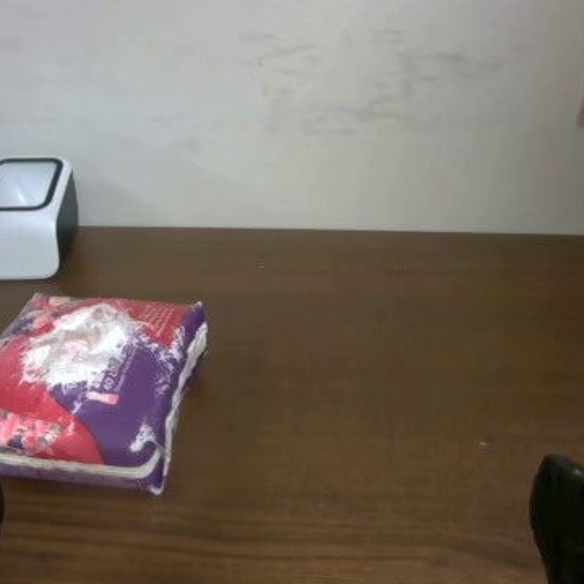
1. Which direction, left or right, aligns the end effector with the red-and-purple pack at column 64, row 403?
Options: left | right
left
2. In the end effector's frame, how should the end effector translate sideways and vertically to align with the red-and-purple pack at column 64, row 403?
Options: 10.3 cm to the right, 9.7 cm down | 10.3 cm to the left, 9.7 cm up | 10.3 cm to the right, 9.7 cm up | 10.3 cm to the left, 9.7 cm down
10.3 cm to the left, 9.7 cm down
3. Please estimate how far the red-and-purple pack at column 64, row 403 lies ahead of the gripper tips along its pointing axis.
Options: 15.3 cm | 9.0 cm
15.3 cm
